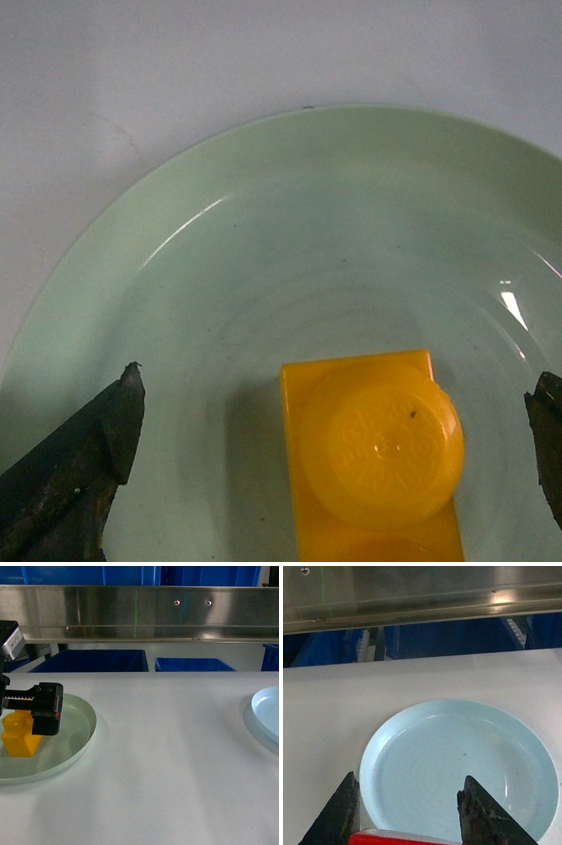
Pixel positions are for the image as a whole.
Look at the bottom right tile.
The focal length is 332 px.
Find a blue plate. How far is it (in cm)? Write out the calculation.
Location: (460, 769)
Endpoints: (359, 771), (555, 771)
Span in pixels = 555 - 359 = 196 px
Physical span: about 18.6 cm
Distance = focal length * physical span / span in pixels = 332 * 18.6 / 196 = 31.5 cm
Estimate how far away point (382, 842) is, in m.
0.07
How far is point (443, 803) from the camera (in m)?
0.31
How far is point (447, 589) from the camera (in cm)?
36.0
